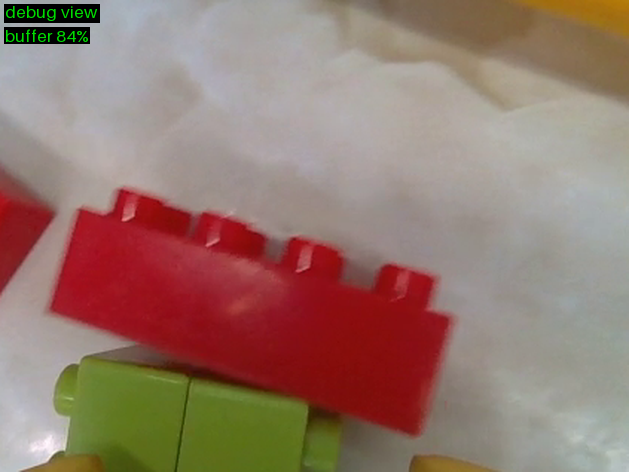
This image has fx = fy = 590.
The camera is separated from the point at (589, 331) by 0.116 m.
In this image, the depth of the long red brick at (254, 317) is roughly 0.091 m.
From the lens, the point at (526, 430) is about 0.115 m away.
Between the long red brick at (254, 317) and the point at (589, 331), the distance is 0.067 m.
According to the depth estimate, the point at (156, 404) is 0.090 m from the camera.
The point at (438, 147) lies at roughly 0.122 m from the camera.
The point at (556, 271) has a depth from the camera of 0.118 m.
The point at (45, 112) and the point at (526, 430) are 0.124 m apart.
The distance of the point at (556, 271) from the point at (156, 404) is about 0.080 m.
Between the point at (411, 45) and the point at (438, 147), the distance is 0.022 m.
